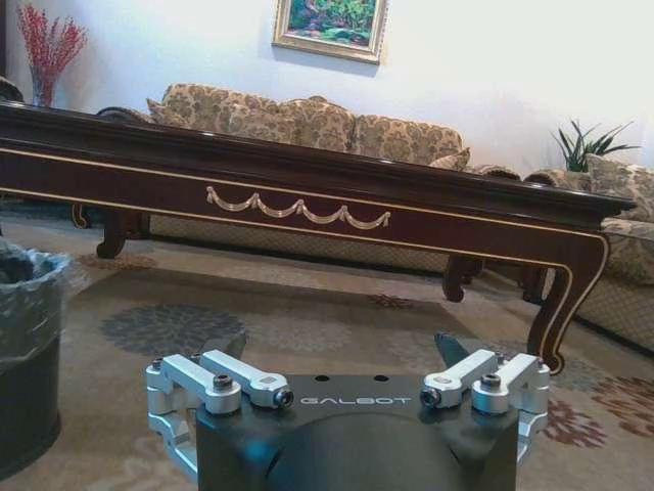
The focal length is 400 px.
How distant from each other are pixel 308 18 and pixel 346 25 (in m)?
0.28

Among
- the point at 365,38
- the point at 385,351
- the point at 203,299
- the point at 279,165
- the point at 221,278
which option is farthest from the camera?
the point at 365,38

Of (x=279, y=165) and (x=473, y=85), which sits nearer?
(x=279, y=165)

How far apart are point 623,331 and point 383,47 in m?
2.42

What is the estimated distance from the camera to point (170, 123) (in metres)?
2.19

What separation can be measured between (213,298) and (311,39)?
2.30 m

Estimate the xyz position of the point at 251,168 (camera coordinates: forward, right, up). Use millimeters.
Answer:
(973, -166, 190)

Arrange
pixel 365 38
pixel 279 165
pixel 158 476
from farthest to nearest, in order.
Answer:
pixel 365 38, pixel 279 165, pixel 158 476

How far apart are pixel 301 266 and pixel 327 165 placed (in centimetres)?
117.8

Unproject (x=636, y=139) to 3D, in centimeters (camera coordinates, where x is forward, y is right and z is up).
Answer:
(316.1, 252.1, 85.3)

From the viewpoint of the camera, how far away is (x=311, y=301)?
150.8 cm

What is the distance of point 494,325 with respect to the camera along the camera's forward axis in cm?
152.5

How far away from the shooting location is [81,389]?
0.74 meters

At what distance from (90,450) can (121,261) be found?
120.8 cm

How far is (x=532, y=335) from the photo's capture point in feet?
3.76

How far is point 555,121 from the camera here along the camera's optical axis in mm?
3107

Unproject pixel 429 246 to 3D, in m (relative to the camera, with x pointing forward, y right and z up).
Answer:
(1.035, 0.282, 0.002)

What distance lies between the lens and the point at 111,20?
280.6 cm

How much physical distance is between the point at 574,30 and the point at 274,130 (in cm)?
244.3

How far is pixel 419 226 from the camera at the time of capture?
1029 millimetres

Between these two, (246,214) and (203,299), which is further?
(203,299)

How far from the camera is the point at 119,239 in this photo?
170.4 cm

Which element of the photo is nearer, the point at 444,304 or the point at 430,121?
the point at 444,304
